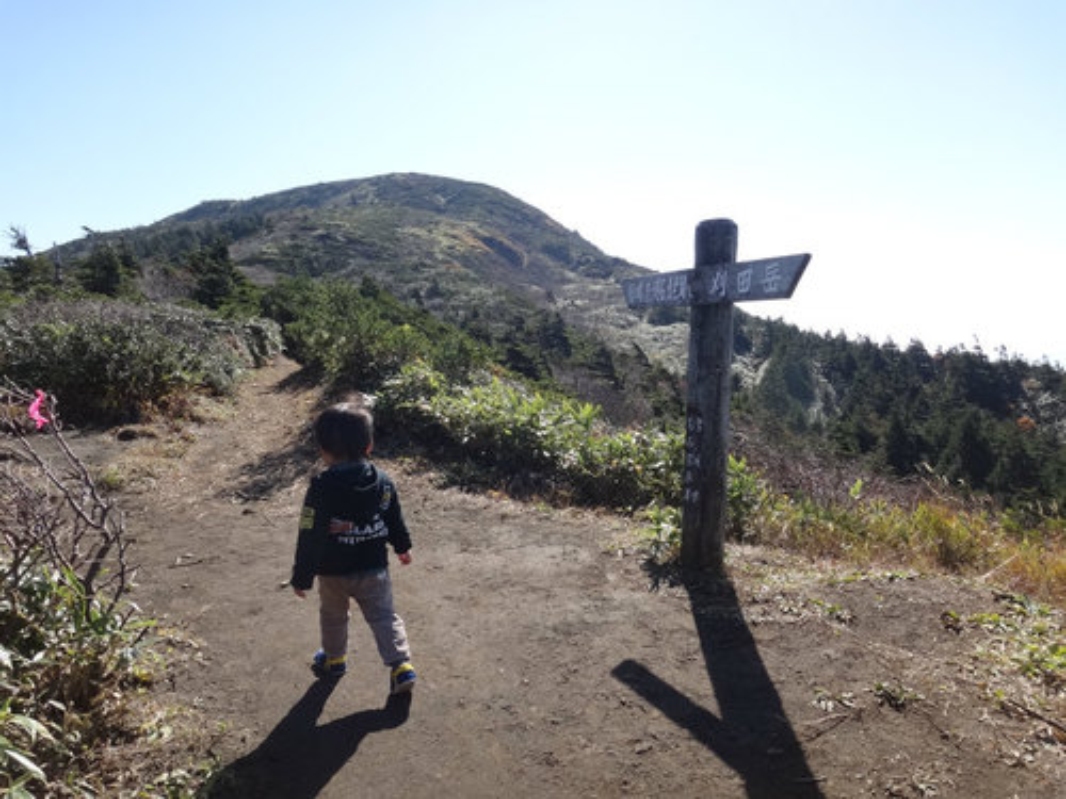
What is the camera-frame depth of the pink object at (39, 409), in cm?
227.5
